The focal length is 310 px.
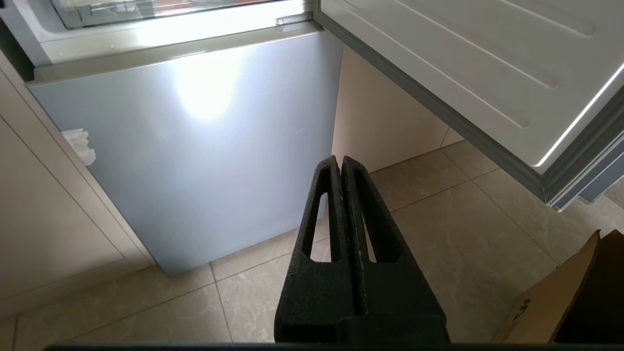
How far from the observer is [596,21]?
279 mm

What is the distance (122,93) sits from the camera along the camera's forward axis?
0.593 metres

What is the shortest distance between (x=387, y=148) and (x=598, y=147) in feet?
3.112

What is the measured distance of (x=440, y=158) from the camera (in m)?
1.513

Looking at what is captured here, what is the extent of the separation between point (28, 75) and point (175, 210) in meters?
0.431

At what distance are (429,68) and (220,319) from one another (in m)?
0.965

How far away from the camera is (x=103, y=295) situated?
1.050 m

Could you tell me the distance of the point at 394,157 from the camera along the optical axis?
1338 millimetres

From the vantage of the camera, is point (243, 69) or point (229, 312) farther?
point (229, 312)

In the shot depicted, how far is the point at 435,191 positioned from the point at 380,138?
40.4cm

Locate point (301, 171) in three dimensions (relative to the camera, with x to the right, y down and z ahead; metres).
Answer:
(-0.040, -0.021, 0.995)

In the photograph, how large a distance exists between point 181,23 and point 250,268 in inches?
32.35

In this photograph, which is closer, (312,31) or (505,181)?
(312,31)

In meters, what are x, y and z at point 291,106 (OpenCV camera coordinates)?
(-0.056, -0.182, 0.796)

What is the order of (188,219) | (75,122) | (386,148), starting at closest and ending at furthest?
(75,122) → (188,219) → (386,148)

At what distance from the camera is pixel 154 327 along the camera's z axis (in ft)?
3.270

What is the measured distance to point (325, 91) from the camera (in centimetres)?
81.3

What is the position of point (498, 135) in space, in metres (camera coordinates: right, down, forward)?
(0.240, -0.055, 0.407)

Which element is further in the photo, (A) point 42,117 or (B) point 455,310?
(B) point 455,310

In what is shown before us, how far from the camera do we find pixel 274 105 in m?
0.770

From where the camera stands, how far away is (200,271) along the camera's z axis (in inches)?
44.11

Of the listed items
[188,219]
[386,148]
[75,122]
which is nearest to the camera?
[75,122]

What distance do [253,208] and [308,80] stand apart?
0.459 m
